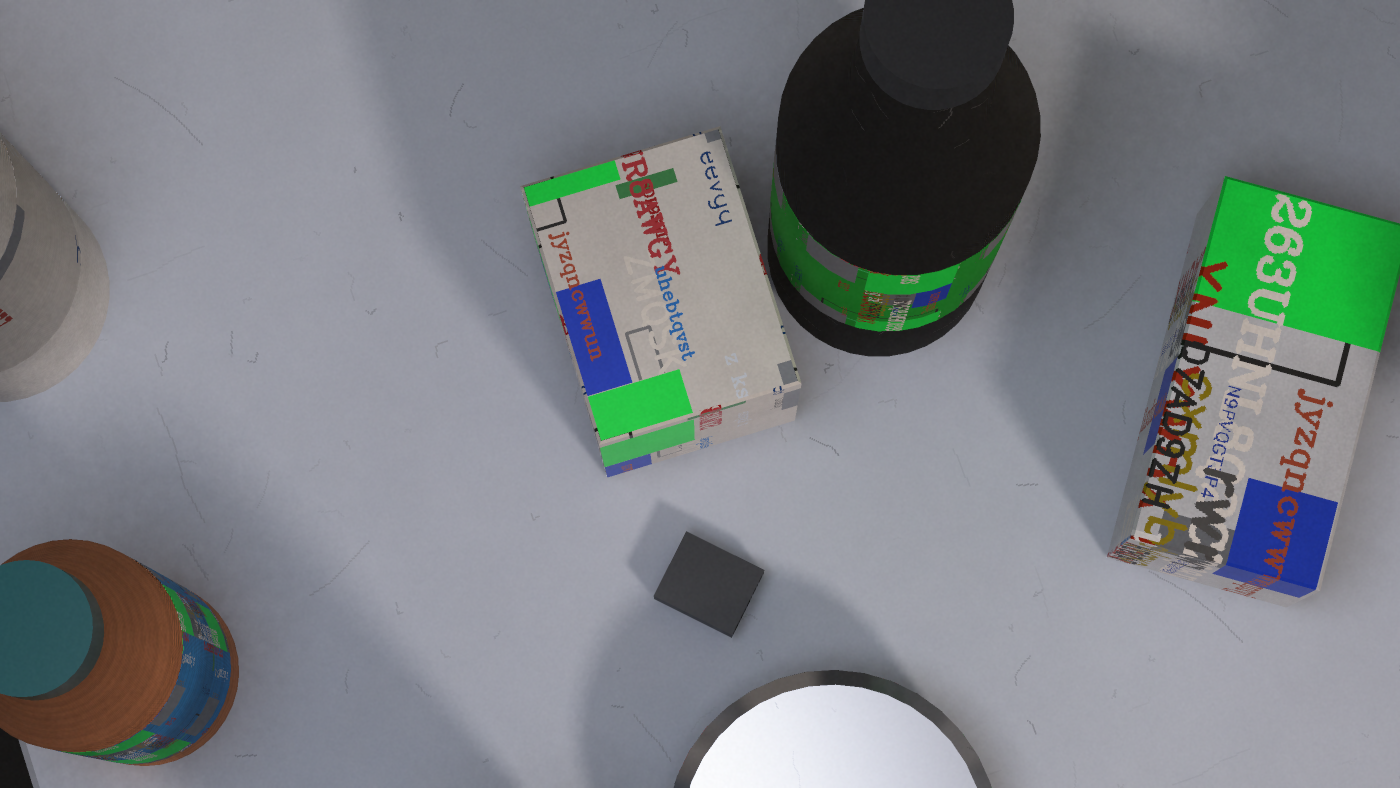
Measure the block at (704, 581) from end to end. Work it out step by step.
True size ≈ 2.3 cm
Edges: (669, 564), (747, 603)
Size in pixels = √((747 − 669)² + (603 − 564)²) = 87 px
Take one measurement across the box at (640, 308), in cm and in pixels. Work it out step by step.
True size ≈ 5.3 cm
Edges: (563, 332), (765, 270)
Size in pixels = √((765 − 563)² + (332 − 270)²) = 211 px
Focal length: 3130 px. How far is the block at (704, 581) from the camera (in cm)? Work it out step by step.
Depth = focal length × true size ÷ size in pixels = 3130 × 2.3 ÷ 87 = 82.7 cm
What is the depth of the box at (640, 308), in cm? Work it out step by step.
Depth = focal length × true size ÷ size in pixels = 3130 × 5.3 ÷ 211 = 78.6 cm
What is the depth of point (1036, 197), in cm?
85.1
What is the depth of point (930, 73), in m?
0.619
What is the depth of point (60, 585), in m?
0.685
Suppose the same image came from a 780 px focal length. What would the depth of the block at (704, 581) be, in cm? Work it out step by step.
Depth = focal length × true size ÷ size in pixels = 780 × 2.3 ÷ 87 = 20.6 cm
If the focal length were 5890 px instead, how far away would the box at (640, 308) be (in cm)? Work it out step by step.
Depth = focal length × true size ÷ size in pixels = 5890 × 5.3 ÷ 211 = 147.9 cm
